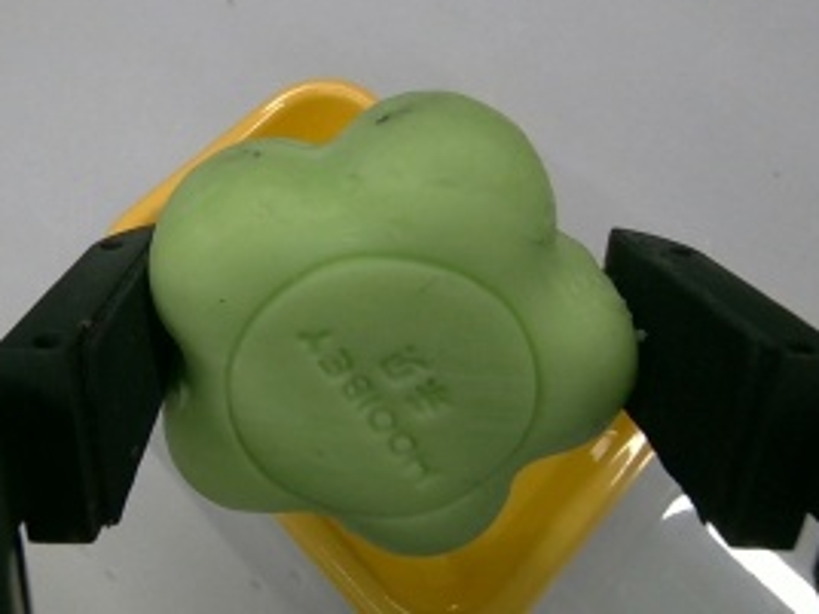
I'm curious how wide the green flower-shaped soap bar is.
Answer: 5.6 centimeters.
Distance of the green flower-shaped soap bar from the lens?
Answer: 7.2 centimeters.
